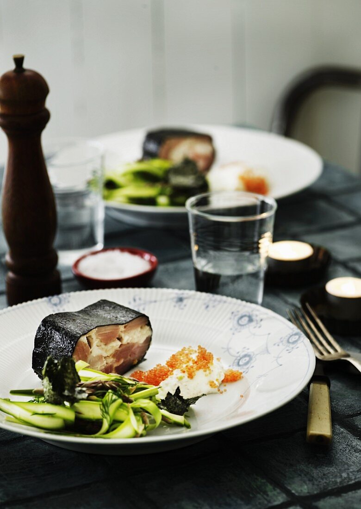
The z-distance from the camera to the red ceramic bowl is 80.5 centimetres.
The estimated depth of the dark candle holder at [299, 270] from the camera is 82.6 centimetres.
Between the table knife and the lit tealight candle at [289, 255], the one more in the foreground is the table knife.
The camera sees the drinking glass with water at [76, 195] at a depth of 88.8 centimetres.
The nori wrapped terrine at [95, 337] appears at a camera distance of 67.8 centimetres.
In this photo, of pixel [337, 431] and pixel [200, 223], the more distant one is pixel [200, 223].
